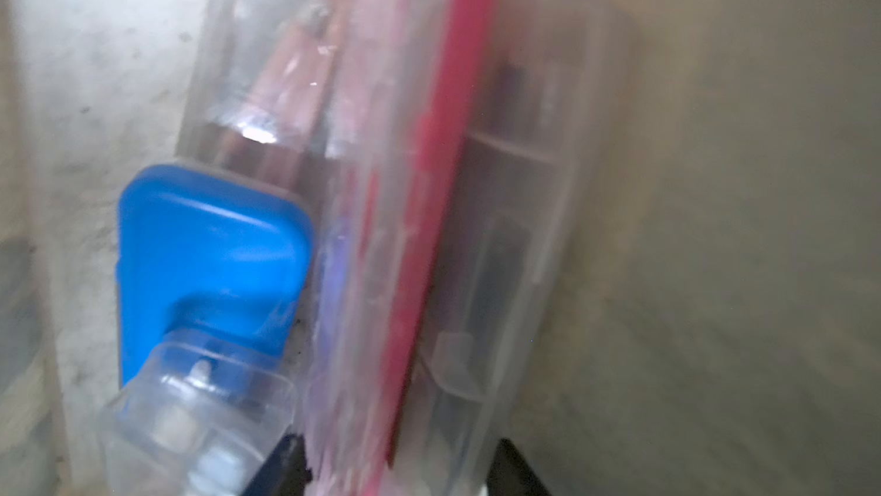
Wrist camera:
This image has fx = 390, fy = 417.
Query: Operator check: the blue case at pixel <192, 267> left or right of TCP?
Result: left
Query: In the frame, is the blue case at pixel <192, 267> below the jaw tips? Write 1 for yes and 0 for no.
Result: 0
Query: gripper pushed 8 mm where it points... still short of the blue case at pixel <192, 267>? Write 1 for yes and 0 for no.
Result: 1
